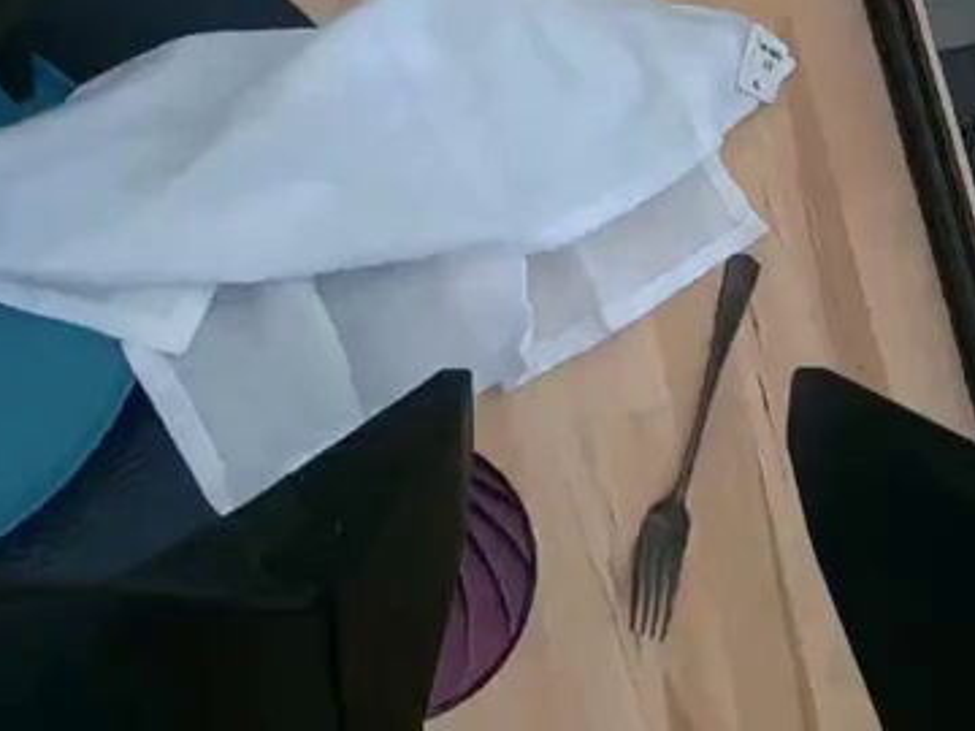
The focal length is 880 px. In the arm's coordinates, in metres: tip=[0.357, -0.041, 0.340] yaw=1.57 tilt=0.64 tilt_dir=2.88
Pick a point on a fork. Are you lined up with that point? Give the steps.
Fork: at (686, 467)
Going straight down, the gripper lands at: (435, 458)
Offset right in the image ≈ 0.131 m
Offset up in the image ≈ -0.004 m
Image right, in the arm's axes = (cos(yaw), sin(yaw)) = (cos(1.57), sin(1.57)) = (0.001, 1.000)
Image up, in the arm's axes = (-sin(yaw), cos(yaw)) = (-1.000, 0.001)
Move = offset right * image right + offset up * image up = 0.131 * (0.001, 1.000) + (-0.004) * (-1.000, 0.001) = (0.004, 0.131) m
Goal = tip + move = (0.357, -0.041) + (0.004, 0.131) = (0.361, 0.090) m
Length of the move = sqrt(0.004^2 + 0.131^2) = 0.131 m
Lined up (within 0.02 m)? 0.131 >= 0.02, so no
